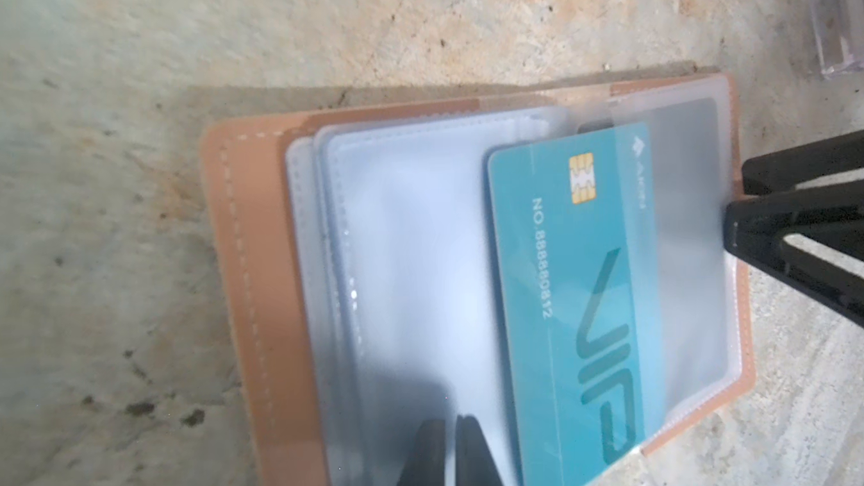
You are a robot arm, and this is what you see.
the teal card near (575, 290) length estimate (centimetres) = 8.4
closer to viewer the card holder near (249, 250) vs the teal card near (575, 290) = card holder
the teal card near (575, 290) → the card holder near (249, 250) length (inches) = 2.9
